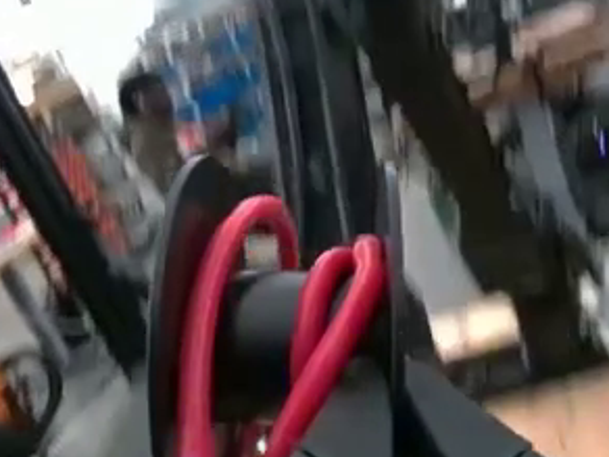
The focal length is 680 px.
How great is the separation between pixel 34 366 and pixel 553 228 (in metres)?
3.350

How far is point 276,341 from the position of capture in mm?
109

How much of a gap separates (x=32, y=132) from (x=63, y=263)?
11.6cm

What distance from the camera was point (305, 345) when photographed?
104 mm

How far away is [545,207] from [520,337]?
123 mm

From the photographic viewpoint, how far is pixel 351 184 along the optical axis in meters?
0.322

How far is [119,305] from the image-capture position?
613 mm

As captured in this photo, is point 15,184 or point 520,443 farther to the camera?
point 15,184

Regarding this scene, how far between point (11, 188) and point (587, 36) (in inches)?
74.43

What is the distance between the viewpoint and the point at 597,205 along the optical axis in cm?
255.2

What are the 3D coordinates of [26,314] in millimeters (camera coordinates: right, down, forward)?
(-1555, 485, 3794)

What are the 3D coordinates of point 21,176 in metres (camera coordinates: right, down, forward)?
(-0.240, -0.043, 0.586)

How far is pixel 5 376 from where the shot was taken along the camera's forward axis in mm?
3187

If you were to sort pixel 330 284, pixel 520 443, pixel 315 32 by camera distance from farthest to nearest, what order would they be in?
pixel 315 32 > pixel 330 284 > pixel 520 443

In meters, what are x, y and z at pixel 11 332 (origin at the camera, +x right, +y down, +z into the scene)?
(-1.659, 0.598, 3.840)

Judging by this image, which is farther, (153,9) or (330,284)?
(153,9)

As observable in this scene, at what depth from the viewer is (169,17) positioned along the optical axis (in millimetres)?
5080

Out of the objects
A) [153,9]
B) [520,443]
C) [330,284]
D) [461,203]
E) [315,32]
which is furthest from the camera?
[153,9]

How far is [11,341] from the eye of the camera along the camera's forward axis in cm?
384.2

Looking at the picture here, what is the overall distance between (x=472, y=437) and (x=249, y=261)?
0.063 meters

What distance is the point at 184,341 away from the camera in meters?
0.109

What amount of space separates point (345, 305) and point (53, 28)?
5412mm

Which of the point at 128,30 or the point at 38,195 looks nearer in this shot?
the point at 38,195
